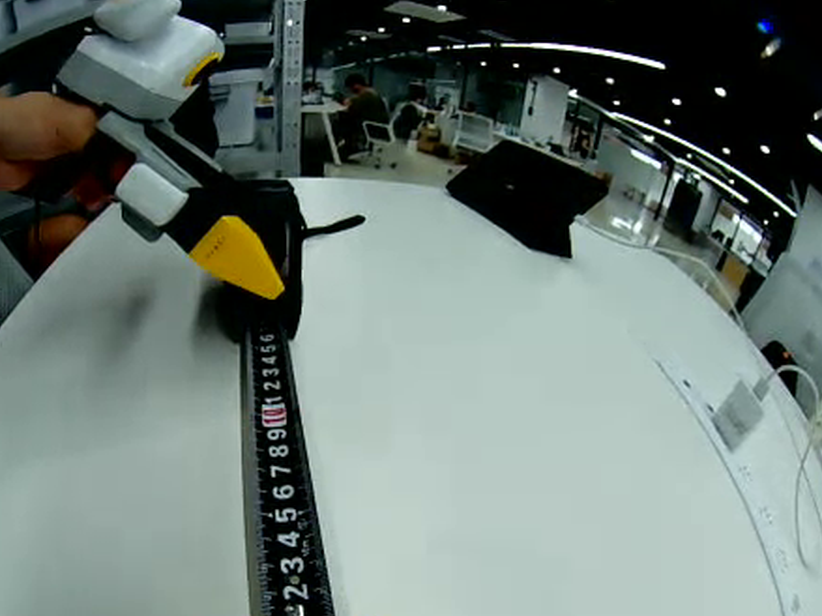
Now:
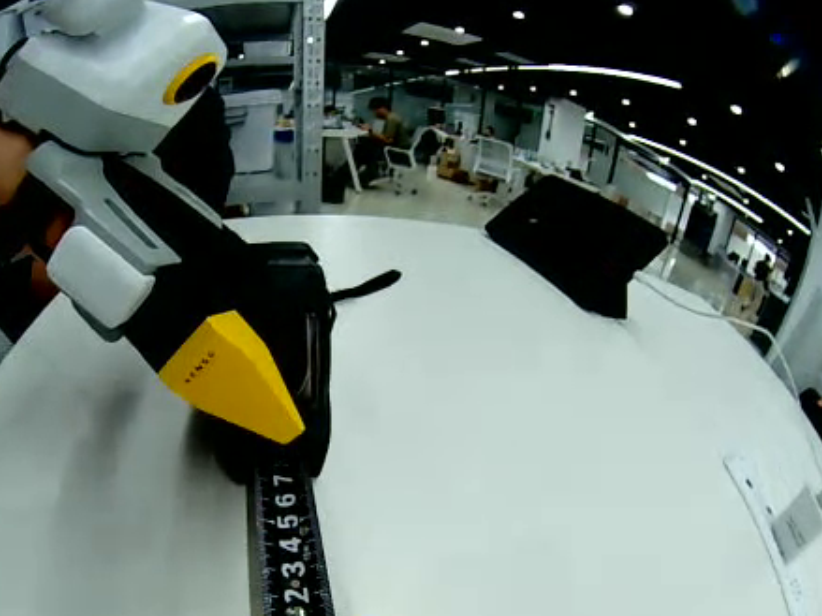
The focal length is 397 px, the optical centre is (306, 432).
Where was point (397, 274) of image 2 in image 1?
[363, 218]
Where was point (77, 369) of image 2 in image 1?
[98, 290]
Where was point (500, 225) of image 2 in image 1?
[459, 183]
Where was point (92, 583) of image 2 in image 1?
[120, 415]
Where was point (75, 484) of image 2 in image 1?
[104, 358]
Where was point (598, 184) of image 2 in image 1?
[579, 159]
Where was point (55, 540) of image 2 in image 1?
[88, 394]
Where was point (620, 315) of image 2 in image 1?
[566, 253]
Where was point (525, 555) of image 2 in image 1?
[459, 393]
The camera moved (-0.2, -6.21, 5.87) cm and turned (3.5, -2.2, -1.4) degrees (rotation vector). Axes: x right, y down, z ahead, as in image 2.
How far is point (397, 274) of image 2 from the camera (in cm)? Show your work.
Same point in image 1: (363, 218)
Lens distortion: too large to triangulate
Estimated depth: about 33.3 cm
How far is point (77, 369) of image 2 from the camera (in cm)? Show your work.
Same point in image 1: (98, 290)
Lens distortion: too large to triangulate
Estimated depth: about 24.1 cm
